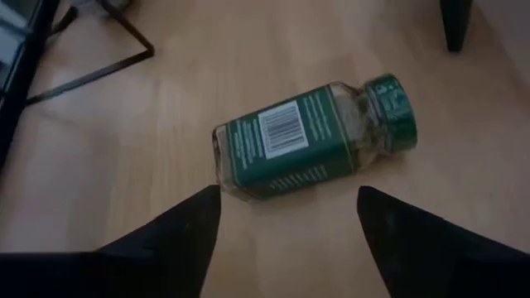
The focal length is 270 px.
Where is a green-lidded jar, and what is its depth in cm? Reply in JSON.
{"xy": [299, 144], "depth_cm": 13.5}
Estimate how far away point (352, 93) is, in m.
0.14
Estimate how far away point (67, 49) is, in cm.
35.5
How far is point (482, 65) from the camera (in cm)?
16.2
